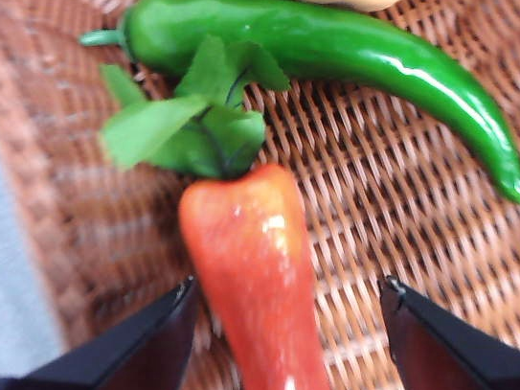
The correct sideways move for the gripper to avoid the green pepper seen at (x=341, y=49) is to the left.
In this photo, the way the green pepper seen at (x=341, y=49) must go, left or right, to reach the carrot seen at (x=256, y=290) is left.
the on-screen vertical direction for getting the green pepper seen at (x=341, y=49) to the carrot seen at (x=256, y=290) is down
